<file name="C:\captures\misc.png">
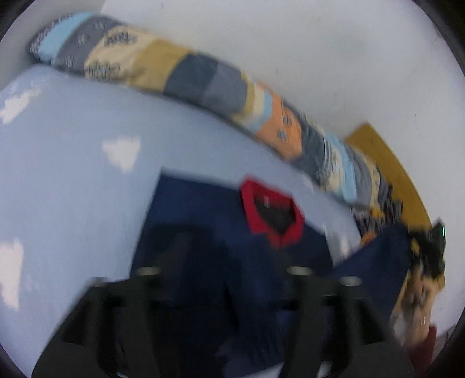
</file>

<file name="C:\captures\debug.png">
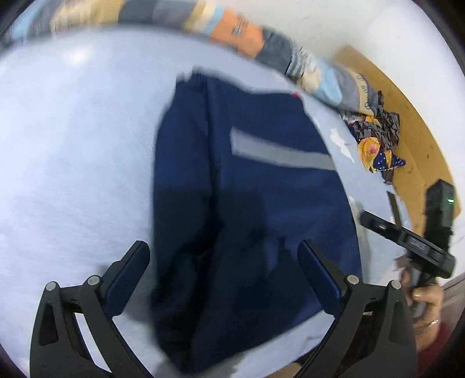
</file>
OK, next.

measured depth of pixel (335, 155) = 0.418 m
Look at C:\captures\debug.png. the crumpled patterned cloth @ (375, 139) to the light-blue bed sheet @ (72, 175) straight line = 0.957 m
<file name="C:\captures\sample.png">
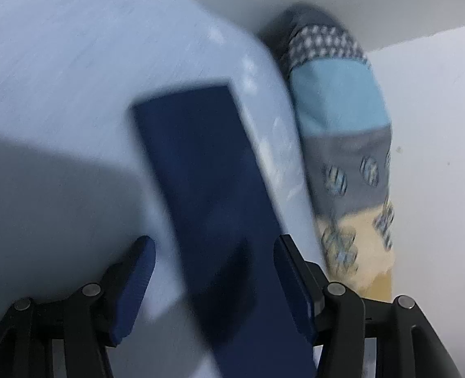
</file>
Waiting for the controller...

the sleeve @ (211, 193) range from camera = 0.143 m
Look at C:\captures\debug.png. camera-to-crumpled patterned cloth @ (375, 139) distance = 0.565 m
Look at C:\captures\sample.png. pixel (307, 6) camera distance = 0.341 m
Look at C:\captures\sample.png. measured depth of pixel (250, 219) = 0.158 m
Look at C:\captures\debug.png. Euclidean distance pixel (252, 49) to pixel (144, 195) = 0.607 m
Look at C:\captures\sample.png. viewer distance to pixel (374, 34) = 0.541 m
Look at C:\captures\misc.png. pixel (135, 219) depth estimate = 0.227 m
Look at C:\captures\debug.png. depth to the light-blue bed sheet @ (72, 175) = 0.136 m
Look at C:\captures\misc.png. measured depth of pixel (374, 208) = 0.696 m
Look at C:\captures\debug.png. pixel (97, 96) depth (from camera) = 0.186 m
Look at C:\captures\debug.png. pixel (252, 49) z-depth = 0.477 m
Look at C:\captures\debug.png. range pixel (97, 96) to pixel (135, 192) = 0.172 m
